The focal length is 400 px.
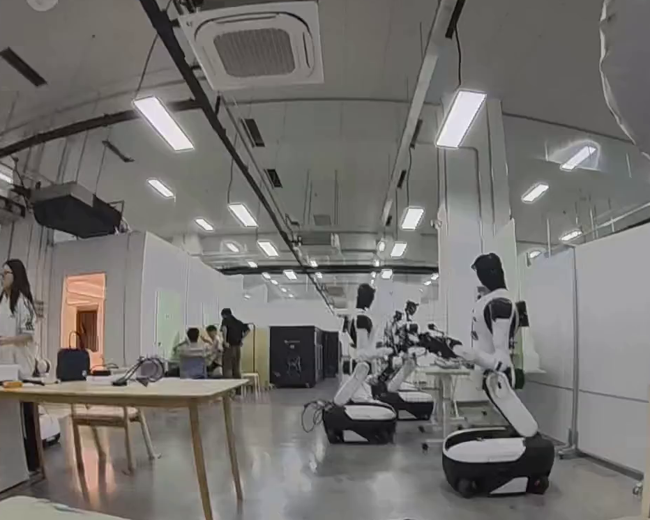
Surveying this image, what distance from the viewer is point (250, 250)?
29.013ft

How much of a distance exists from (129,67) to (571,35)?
596.2 centimetres

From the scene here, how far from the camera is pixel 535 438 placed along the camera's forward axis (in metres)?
2.005

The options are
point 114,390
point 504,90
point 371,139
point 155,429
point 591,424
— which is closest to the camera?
point 114,390

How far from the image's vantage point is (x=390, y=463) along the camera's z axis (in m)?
2.774

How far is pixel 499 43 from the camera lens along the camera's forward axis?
15.547 feet

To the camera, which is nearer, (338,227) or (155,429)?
(155,429)

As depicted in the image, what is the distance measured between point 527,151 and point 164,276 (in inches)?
289.43

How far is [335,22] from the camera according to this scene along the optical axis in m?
4.821

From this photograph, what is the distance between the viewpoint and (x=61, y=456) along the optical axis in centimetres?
284.0

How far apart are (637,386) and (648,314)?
0.511 meters

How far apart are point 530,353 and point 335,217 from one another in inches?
267.05

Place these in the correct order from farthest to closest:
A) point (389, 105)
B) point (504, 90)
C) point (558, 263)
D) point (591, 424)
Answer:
point (389, 105), point (504, 90), point (558, 263), point (591, 424)

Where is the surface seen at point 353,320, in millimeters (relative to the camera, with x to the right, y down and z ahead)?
(271, 568, 3717)

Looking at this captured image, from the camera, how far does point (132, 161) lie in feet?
27.556

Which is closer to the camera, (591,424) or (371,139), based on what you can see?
(591,424)

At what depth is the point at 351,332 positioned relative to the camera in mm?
3720

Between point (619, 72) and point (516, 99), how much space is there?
578.2 centimetres

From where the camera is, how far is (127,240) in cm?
692.8

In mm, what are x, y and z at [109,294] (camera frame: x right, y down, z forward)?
(-4012, 422, 6767)

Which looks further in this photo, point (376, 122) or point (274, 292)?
point (274, 292)

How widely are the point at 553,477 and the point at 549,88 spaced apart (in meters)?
5.834

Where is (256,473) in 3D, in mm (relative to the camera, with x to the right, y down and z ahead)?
(-578, 1568, 2676)
